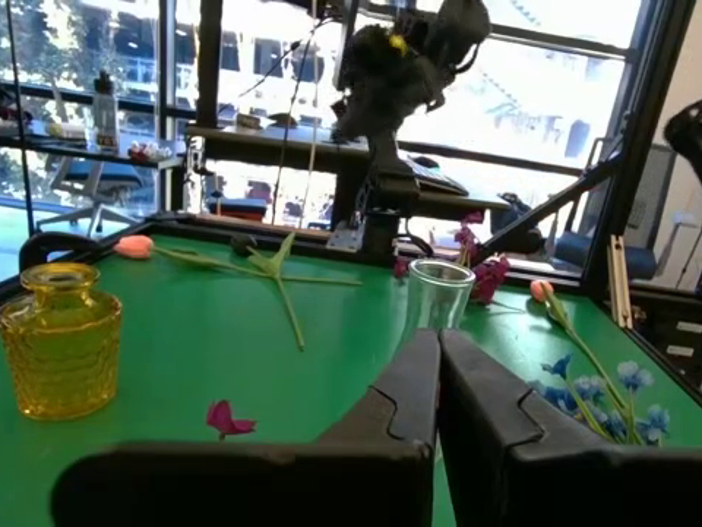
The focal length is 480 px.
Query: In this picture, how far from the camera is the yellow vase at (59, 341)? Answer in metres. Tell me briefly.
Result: From the viewpoint of this photo, the yellow vase at (59, 341) is 0.326 m away.
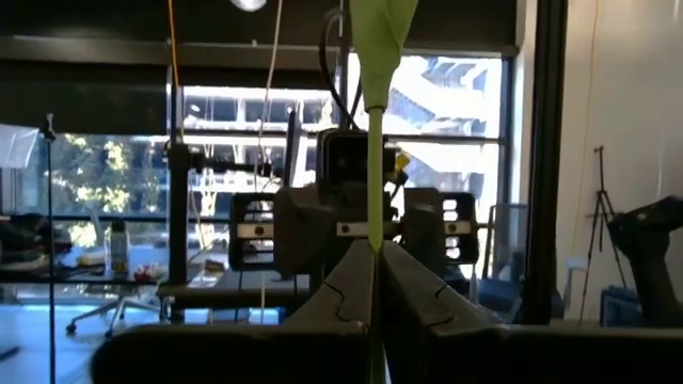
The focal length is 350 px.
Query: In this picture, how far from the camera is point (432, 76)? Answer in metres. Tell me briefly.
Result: From the viewpoint of this photo, point (432, 76) is 3.309 m away.
